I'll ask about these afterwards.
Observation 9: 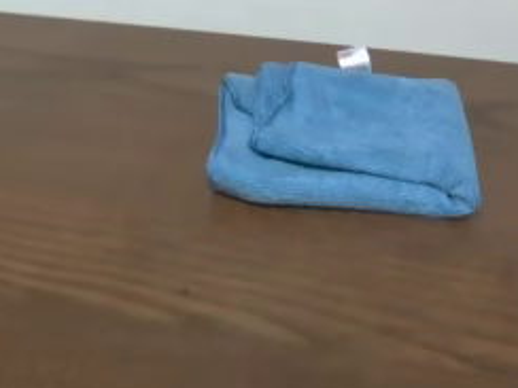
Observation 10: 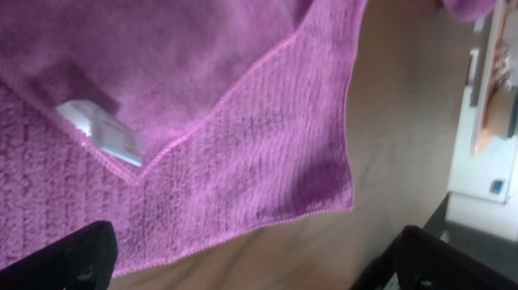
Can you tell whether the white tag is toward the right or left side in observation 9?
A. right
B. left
A
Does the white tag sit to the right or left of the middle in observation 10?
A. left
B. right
A
